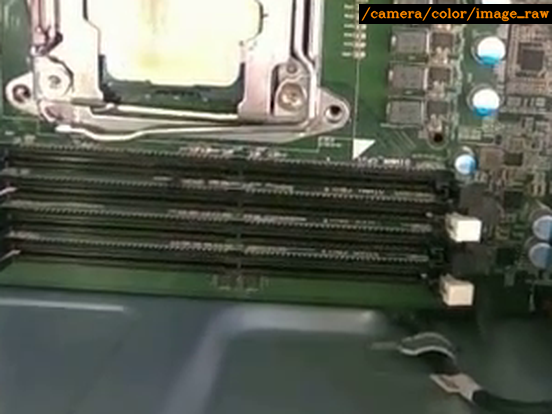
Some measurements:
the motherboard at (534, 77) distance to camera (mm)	212
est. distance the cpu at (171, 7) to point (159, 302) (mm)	94
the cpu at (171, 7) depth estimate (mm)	213
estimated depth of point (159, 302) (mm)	246
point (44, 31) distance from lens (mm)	222
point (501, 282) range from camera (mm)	232
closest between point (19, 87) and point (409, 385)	point (409, 385)
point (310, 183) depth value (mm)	228
